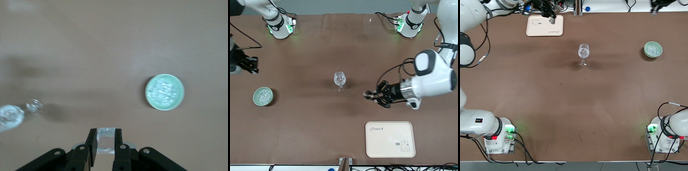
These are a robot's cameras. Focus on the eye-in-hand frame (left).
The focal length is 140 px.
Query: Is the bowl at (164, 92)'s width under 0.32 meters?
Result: Yes.
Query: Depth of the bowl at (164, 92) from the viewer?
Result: 53.7 centimeters.
